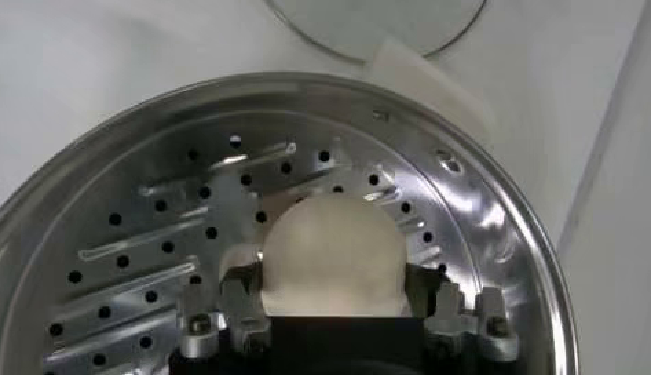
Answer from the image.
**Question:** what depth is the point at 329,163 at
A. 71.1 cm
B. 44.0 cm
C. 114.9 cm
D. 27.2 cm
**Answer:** D. 27.2 cm

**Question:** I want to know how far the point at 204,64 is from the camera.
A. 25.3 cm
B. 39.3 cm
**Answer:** B. 39.3 cm

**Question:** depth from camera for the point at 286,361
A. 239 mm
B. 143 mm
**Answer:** B. 143 mm

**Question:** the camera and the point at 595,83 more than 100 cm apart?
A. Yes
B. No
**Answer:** B. No

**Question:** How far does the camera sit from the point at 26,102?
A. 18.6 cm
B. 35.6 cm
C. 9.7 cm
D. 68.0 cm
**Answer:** B. 35.6 cm

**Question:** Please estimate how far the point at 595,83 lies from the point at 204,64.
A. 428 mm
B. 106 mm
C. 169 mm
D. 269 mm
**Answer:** A. 428 mm

